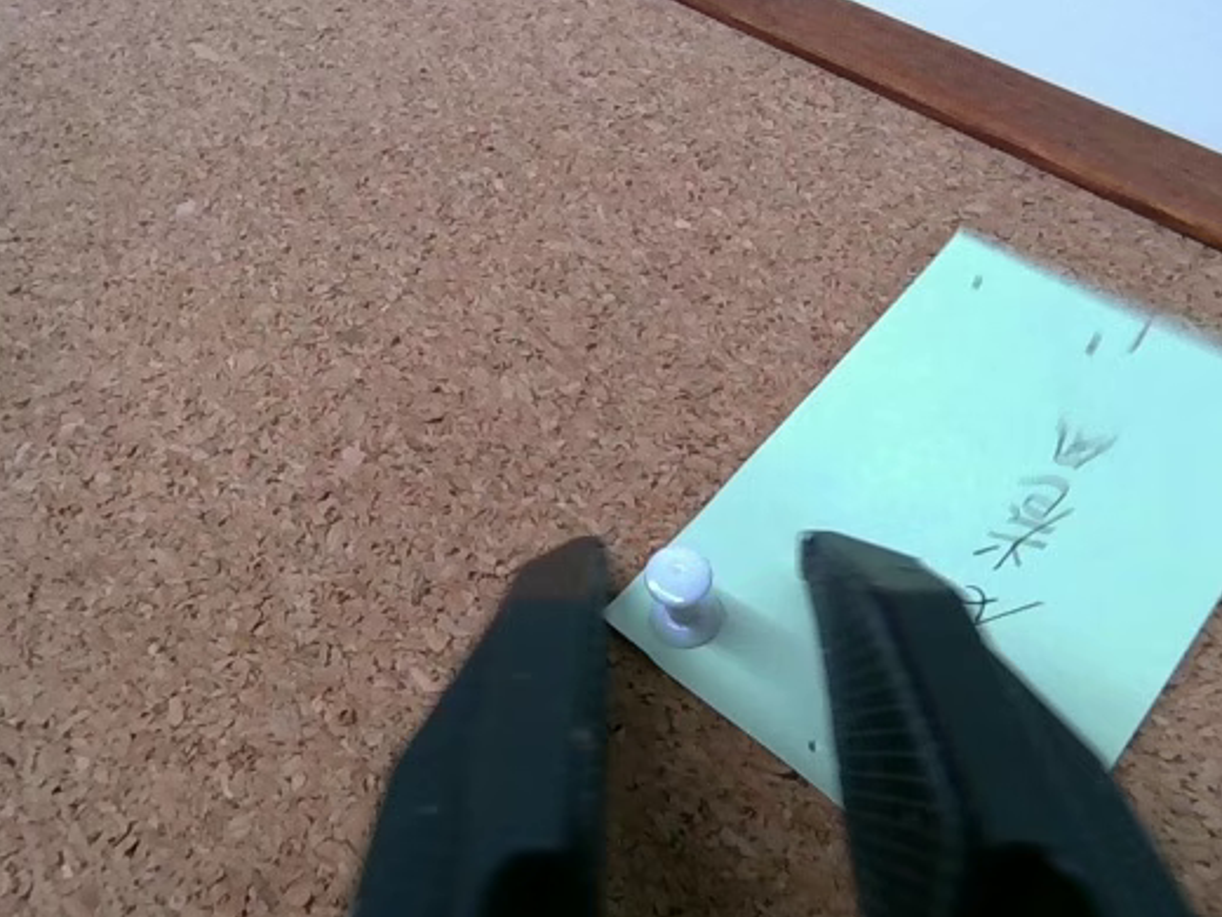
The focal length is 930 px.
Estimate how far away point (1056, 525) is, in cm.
10.8
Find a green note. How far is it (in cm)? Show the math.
Position in the image: (1082, 459)
Opposite edges: (816, 389), (1175, 662)
Size in the image = √((1175 - 816)² + (662 - 389)²) = 451 px
True size ≈ 5.1 cm
Distance = focal length · true size / size in the image = 930 · 5.1 / 451 = 10.5 cm
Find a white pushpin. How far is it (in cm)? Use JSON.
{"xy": [680, 577], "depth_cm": 9.3}
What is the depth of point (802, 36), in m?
0.166
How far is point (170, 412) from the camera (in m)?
0.123
